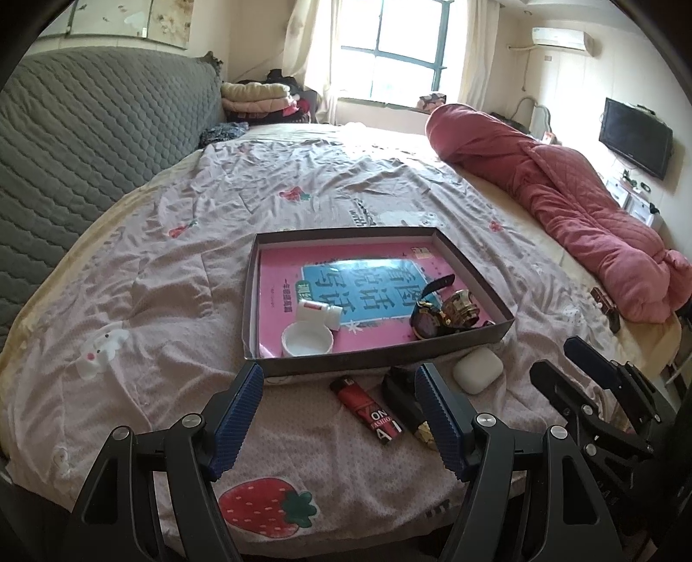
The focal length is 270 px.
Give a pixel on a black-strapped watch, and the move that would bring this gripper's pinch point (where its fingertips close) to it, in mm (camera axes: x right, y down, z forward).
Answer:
[426,322], offset (88, -8, 135)

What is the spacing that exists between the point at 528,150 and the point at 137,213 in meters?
1.268

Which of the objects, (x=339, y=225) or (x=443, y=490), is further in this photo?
(x=339, y=225)

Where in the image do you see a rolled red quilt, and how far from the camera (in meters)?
(562, 202), 0.607 meters

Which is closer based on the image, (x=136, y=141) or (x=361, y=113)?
(x=136, y=141)

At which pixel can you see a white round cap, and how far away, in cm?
(307,340), 25.9 cm

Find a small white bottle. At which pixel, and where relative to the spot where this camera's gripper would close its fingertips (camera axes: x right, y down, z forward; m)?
(320, 311), offset (-0.022, -0.019, 0.141)

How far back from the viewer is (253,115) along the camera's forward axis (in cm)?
148.0

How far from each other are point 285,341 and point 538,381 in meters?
0.215

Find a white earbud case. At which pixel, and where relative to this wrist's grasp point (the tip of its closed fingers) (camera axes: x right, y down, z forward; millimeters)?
[478,370], offset (147, 45, 123)

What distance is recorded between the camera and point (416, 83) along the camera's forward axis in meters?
2.647

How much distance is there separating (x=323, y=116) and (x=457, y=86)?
63.58 inches

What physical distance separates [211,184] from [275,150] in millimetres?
364

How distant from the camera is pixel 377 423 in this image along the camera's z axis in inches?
8.32

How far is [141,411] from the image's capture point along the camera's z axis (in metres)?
0.177

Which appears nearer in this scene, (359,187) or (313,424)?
(313,424)

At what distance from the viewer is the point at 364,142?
107.5 centimetres

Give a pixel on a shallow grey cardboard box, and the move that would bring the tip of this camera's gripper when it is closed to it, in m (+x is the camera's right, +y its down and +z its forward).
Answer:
[471,341], offset (0.145, 0.015, 0.140)

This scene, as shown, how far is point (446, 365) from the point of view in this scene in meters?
0.271

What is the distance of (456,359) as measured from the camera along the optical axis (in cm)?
27.3

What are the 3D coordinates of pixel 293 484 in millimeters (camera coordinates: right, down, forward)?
(-38, 148, 170)

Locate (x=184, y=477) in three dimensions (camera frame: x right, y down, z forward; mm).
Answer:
(-41, 47, 49)

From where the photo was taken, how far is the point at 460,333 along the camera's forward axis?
253 millimetres
